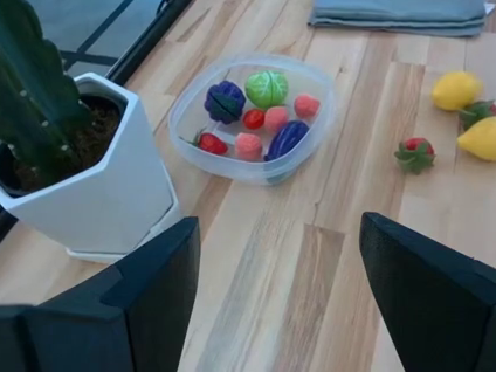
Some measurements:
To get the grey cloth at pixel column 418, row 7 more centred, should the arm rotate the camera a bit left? No
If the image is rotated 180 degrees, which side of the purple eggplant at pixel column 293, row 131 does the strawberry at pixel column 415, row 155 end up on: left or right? Left
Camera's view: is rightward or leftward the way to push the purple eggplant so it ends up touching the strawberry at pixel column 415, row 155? Rightward
